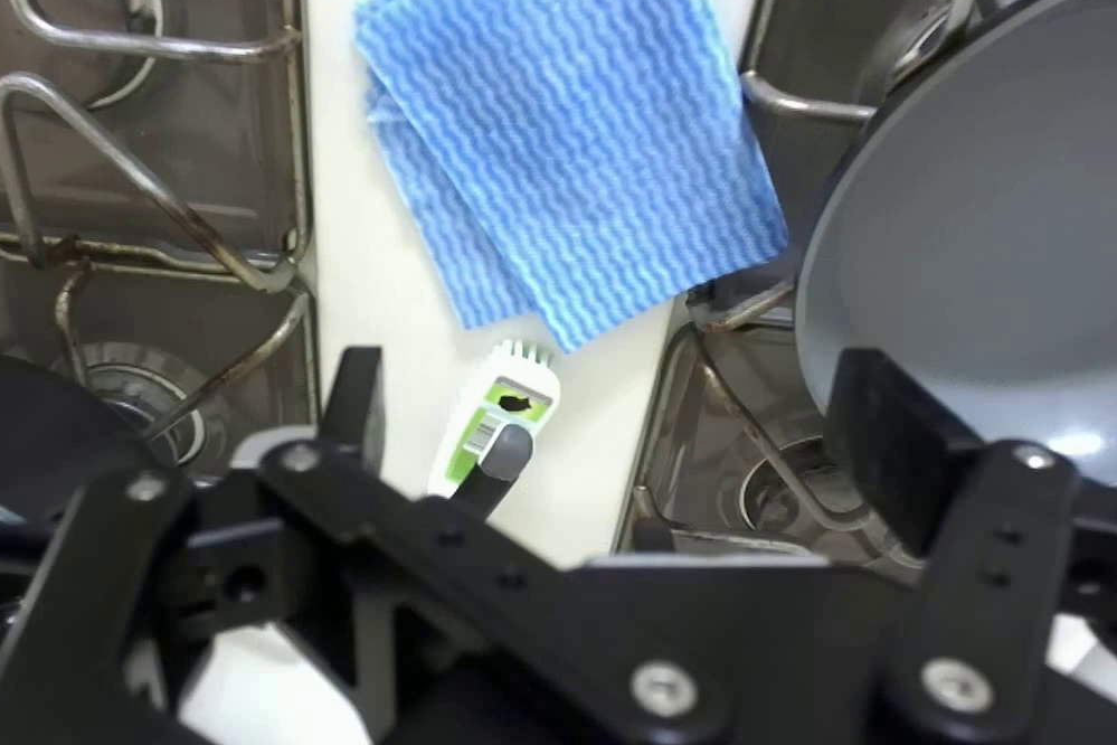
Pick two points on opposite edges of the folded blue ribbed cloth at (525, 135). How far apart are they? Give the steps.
Real size ≈ 14.2 cm
Endpoints: (395, 182), (733, 62)
Apparent size = √((733 − 395)² + (182 − 62)²) = 359 px
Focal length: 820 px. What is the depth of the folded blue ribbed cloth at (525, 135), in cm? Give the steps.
Depth = focal length × real size / apparent size = 820 × 14.2 / 359 = 32.4 cm
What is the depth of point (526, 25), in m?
0.313
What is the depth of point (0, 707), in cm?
7.4
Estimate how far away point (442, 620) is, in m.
0.085
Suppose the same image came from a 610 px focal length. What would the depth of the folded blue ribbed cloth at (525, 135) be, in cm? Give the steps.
Depth = focal length × real size / apparent size = 610 × 14.2 / 359 = 24.1 cm
